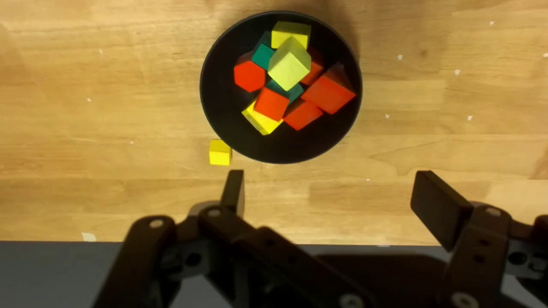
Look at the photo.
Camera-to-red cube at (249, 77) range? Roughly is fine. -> 36 cm.
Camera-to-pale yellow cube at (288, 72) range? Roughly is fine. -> 31 cm.
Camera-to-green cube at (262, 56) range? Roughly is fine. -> 34 cm.
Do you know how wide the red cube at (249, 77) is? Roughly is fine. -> 3 cm.
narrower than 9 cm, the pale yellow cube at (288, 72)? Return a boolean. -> True
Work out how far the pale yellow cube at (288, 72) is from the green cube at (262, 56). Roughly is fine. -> 4 cm.
